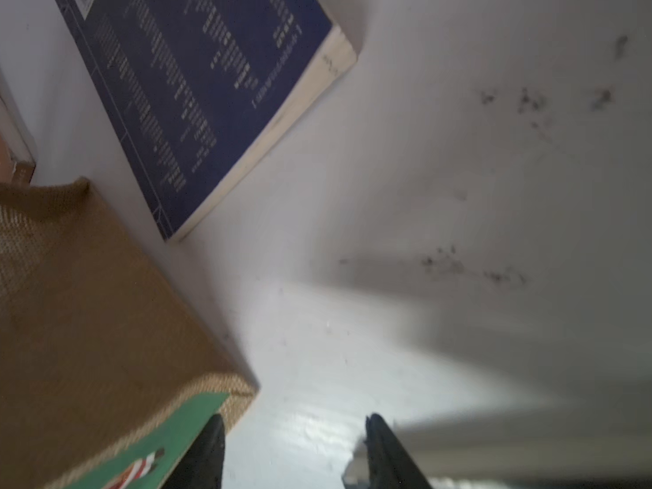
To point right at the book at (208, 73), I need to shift two inches left and four inches up.
